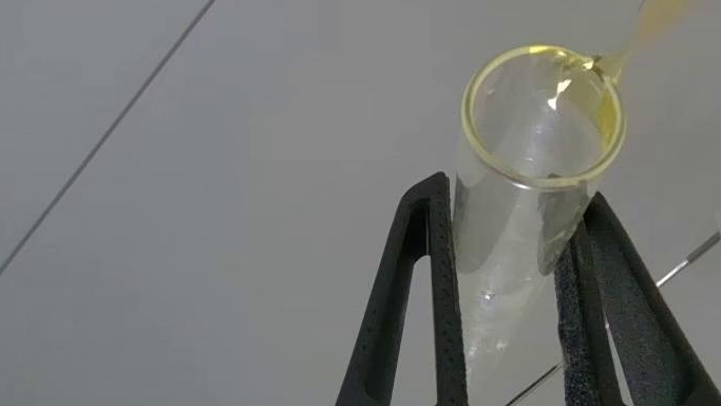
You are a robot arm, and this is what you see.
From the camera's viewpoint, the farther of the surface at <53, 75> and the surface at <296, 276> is the surface at <53, 75>.
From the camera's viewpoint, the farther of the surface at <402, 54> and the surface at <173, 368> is the surface at <173, 368>.
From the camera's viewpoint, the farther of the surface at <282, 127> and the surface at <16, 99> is the surface at <16, 99>.
